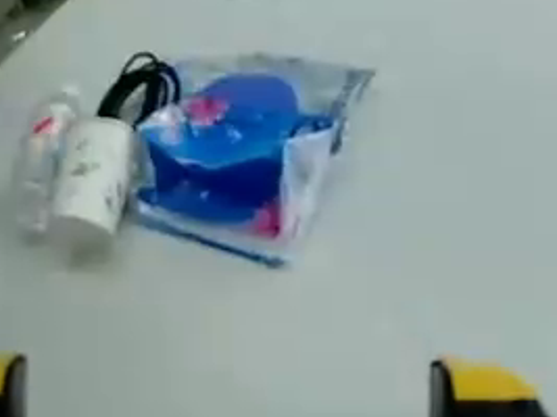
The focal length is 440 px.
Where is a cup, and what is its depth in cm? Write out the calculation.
Location: (97, 172)
Edges: (59, 177), (126, 193)
Size in the image = sqrt((126 - 59)^2 + (193 - 177)^2) = 69 px
Physical size ≈ 5.0 cm
Distance from the camera = focal length * physical size / size in the image = 440 * 5.0 / 69 = 31.9 cm
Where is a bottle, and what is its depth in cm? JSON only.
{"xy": [44, 136], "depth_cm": 36.7}
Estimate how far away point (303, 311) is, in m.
0.236
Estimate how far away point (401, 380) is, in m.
0.188
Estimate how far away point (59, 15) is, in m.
0.826
